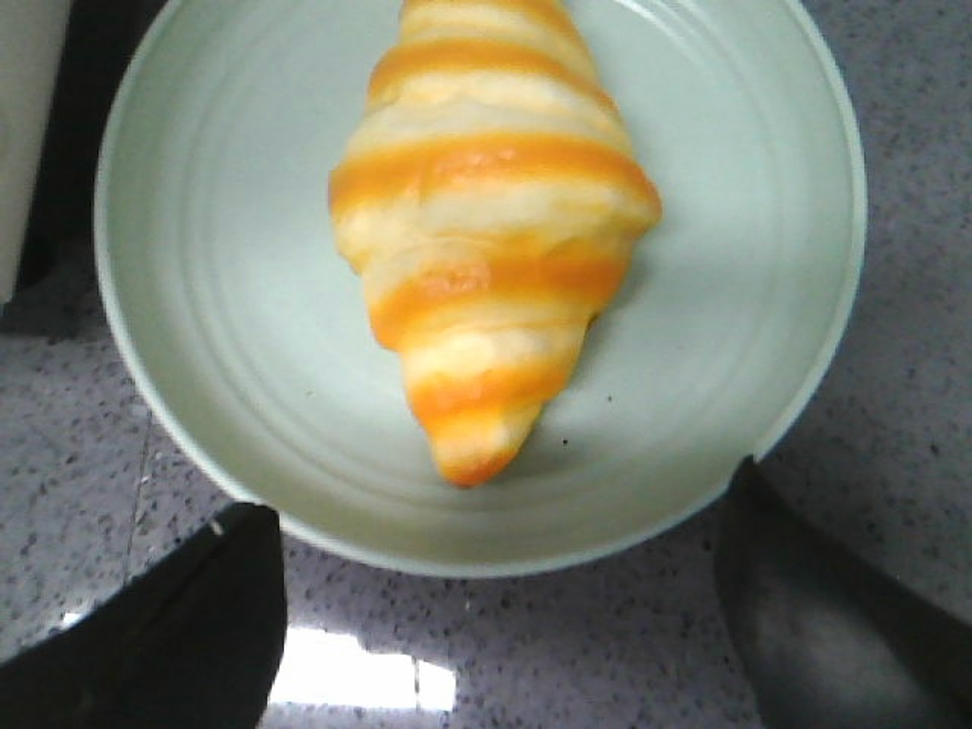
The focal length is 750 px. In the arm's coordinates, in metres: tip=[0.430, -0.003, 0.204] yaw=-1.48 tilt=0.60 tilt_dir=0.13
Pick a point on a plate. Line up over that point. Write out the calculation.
Plate: at (234, 304)
Going straight down, the gripper lands at: (506, 545)
Offset right in the picture ≈ -0.074 m
Offset up in the picture ≈ 0.066 m
Picture right, in the arm's axes = (cos(yaw), sin(yaw)) = (cos(-1.48), sin(-1.48)) = (0.091, -0.996)
Picture up, in the arm's axes = (-sin(yaw), cos(yaw)) = (0.996, 0.091)
Move = offset right × picture right + offset up × picture up = -0.074 × (0.091, -0.996) + 0.066 × (0.996, 0.091) = (0.059, 0.080) m
Goal = tip + move = (0.430, -0.003) + (0.059, 0.080) = (0.489, 0.077) m
Length of the move = √(0.059² + 0.080²) = 0.099 m
Lined up to begin with (within 0.02 m)? 0.099 ≥ 0.02, so no
